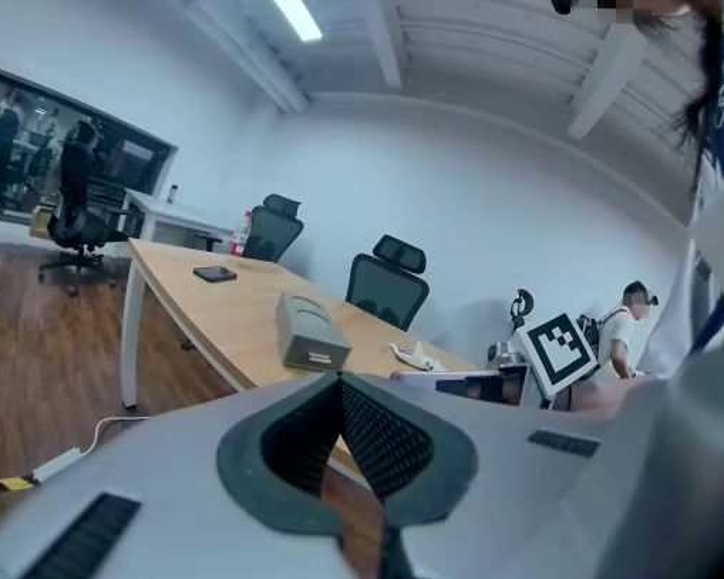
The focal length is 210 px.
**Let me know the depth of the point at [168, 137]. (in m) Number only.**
1.39

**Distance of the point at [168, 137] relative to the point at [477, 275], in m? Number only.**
3.31

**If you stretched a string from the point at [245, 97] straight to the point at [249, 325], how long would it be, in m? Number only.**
3.12

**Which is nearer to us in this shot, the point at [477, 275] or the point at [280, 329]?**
point at [280, 329]

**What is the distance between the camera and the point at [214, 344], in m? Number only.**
0.30

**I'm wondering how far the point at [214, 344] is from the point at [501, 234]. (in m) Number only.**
1.95

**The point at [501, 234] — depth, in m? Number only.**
1.58

